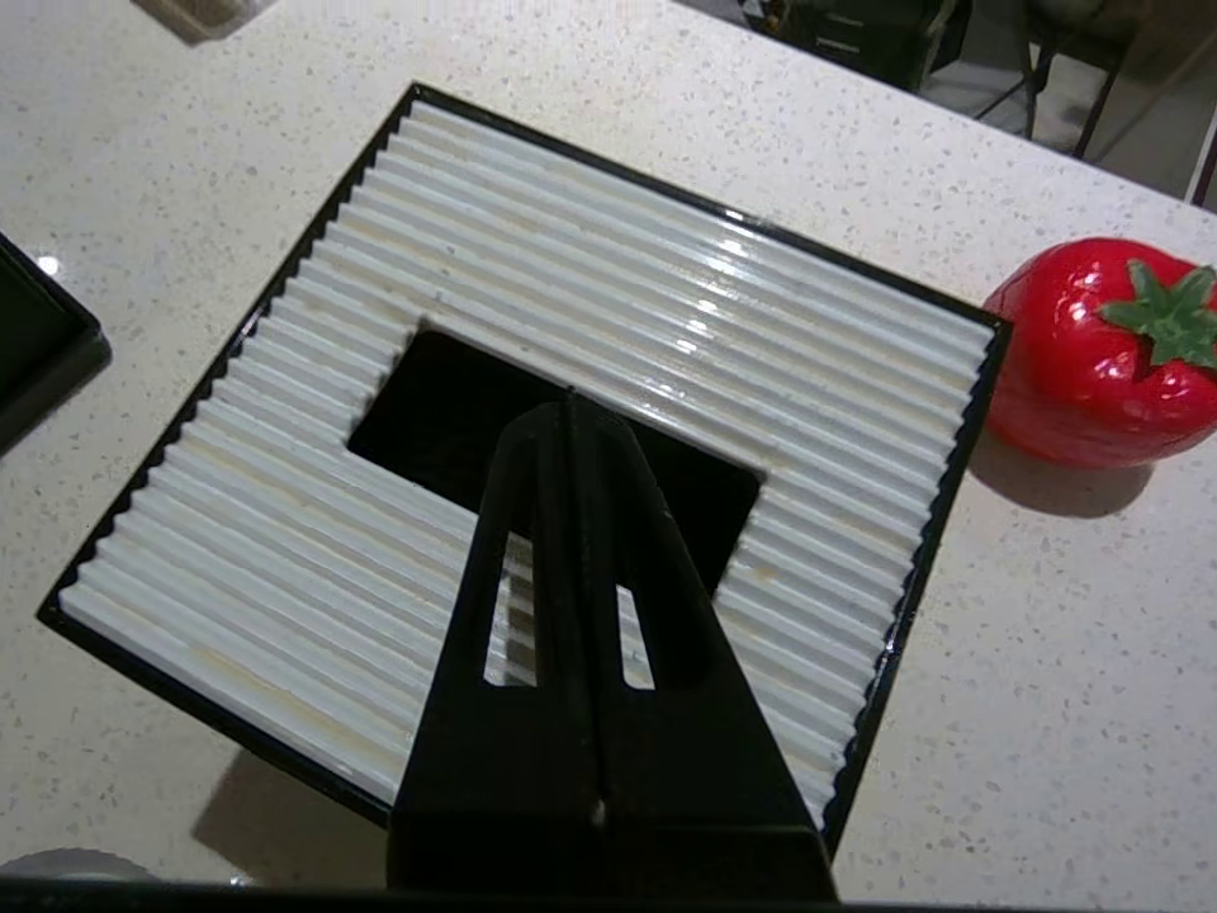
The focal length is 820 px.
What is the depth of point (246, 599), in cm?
13.8
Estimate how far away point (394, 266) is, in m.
0.163
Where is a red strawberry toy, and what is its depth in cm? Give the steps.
Position in the image: (1121, 348)
Edge pixels: (1122, 238), (1125, 466)
Size in pixels = √((1125 - 1122)² + (466 - 238)²) = 228 px
Real size ≈ 7.7 cm
Depth = focal length × real size / size in pixels = 820 × 7.7 / 228 = 27.7 cm
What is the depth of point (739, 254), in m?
0.160
